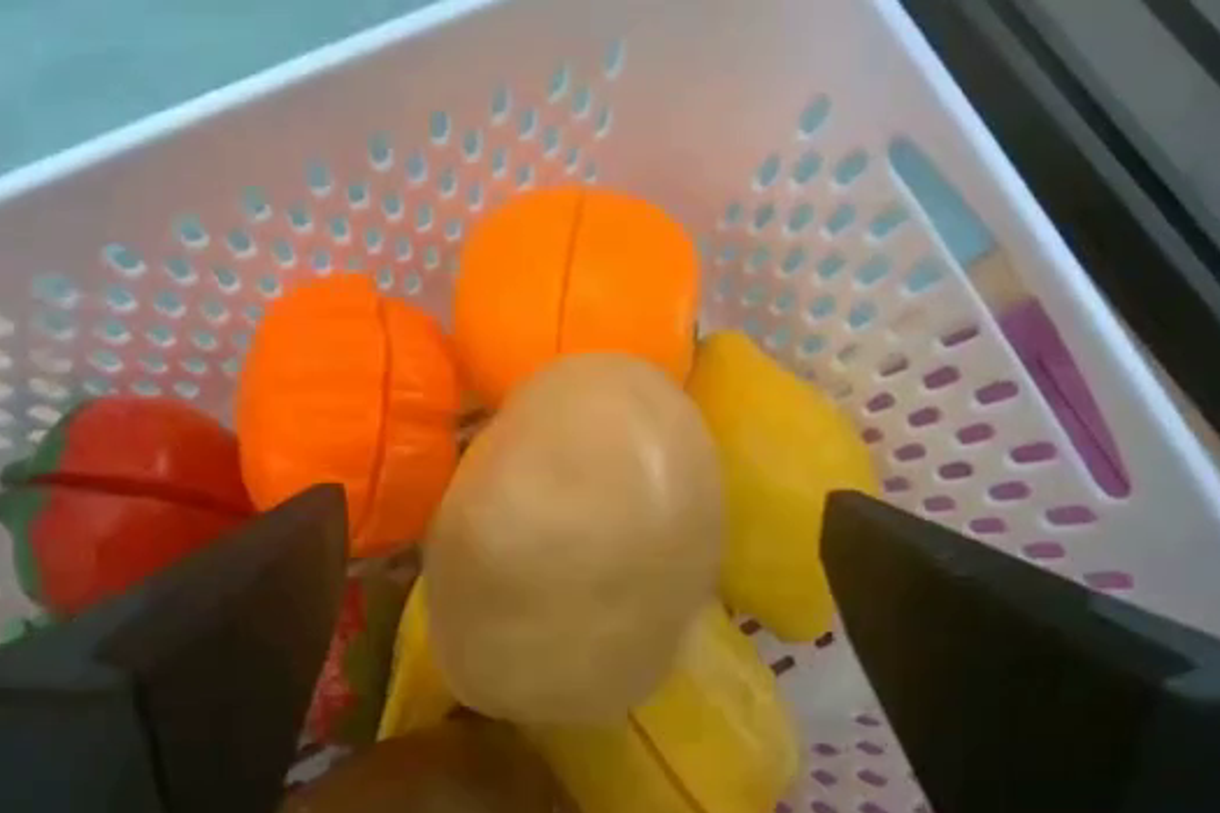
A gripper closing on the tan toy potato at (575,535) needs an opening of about 4 cm.
